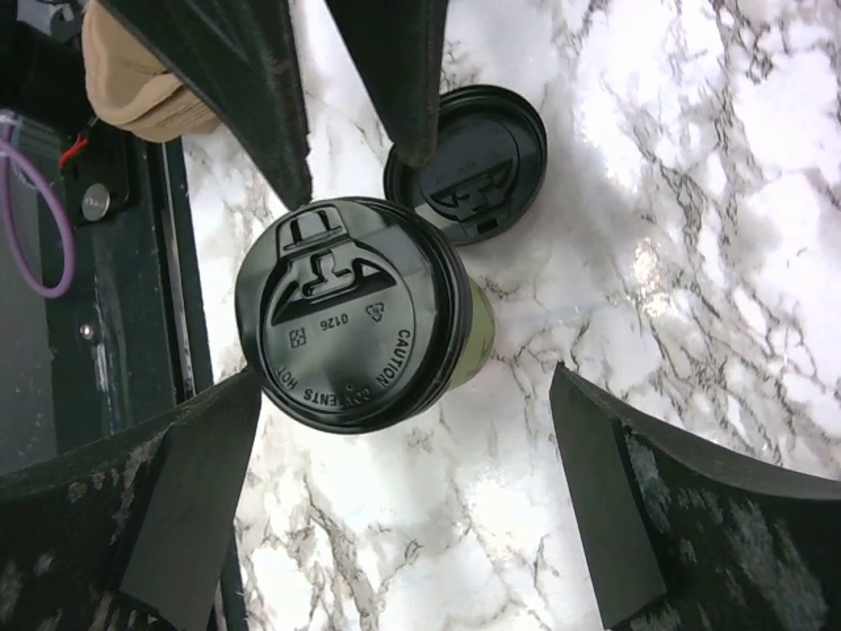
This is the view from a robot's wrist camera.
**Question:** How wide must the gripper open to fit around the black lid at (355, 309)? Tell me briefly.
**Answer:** The black lid at (355, 309) is roughly 8.4 centimetres across.

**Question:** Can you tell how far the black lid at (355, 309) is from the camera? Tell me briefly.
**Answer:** From the viewpoint of this photo, the black lid at (355, 309) is 17.4 centimetres away.

